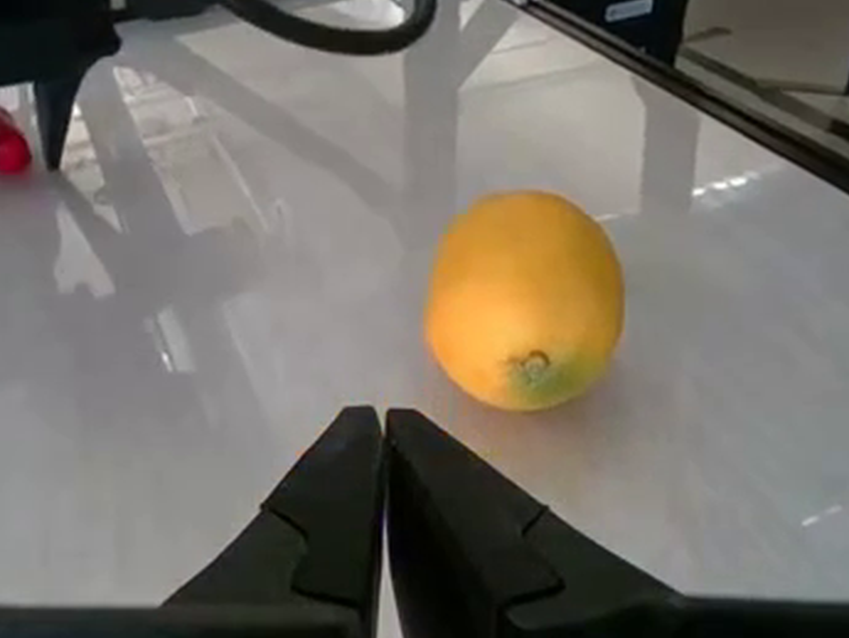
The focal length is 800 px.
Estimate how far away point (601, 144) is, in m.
0.354
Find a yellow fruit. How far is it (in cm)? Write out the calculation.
Pixel: (525, 274)
Opposite edges: (511, 410), (542, 193)
Size in pixels = √((542 − 511)² + (410 − 193)²) = 219 px
Actual size ≈ 6.1 cm
Depth = focal length × actual size ÷ size in pixels = 800 × 6.1 ÷ 219 = 22.3 cm
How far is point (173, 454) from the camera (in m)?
0.234
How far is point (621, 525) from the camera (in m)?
0.205
